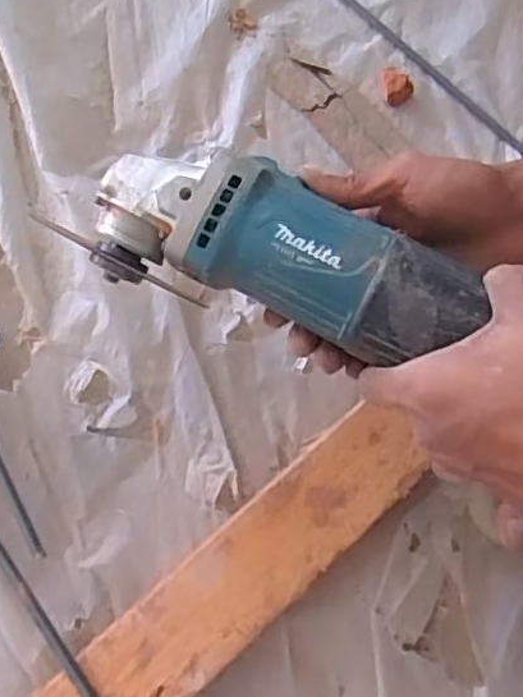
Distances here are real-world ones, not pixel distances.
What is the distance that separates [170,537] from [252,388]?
10.0 cm

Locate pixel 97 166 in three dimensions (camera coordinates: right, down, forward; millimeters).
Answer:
(-120, -133, 516)

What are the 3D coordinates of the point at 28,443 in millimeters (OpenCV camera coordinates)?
(-145, 53, 480)

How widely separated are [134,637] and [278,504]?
0.101 meters

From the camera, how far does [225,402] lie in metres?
0.492

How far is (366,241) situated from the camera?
0.341 metres

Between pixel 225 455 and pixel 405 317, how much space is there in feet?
0.621

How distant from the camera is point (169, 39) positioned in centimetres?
54.0

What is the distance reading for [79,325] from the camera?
497mm

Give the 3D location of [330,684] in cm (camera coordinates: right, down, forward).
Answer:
(3.8, 17.8, 47.0)

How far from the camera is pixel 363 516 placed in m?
0.454

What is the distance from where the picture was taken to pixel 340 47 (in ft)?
1.788

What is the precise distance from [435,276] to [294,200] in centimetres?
7.4

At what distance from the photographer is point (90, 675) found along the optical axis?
0.439 metres

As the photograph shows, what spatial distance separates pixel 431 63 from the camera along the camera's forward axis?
1.782ft

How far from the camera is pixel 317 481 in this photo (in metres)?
0.456

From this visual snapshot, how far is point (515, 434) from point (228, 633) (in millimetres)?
216
